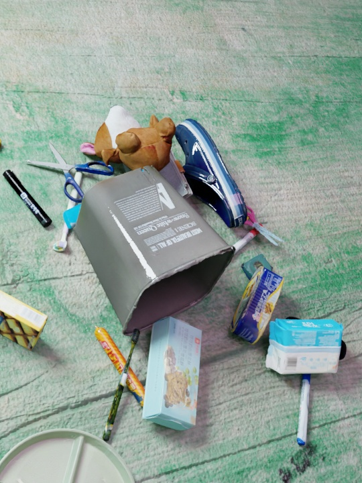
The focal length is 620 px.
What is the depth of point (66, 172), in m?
1.169
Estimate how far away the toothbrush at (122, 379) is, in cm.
99.6
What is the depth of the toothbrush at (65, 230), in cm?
114.9
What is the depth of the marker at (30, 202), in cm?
113.0
